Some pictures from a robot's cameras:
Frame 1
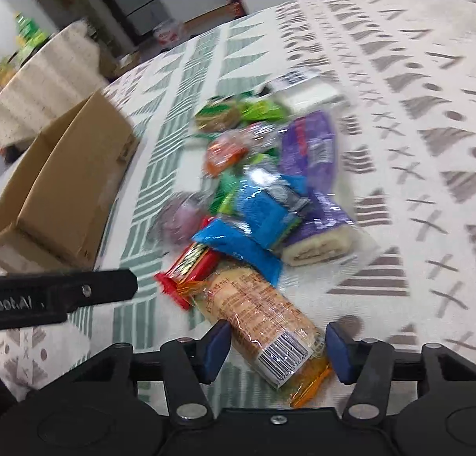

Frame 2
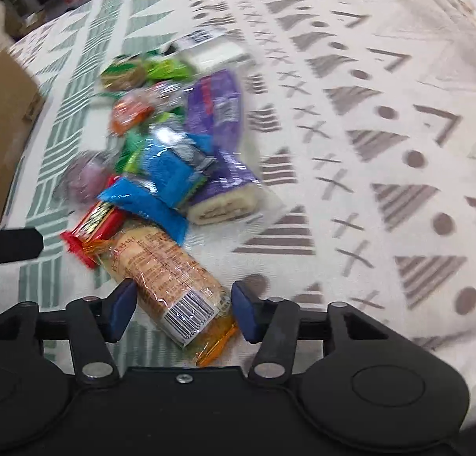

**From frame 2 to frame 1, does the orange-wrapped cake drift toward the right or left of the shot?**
right

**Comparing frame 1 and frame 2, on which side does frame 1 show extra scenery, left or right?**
left

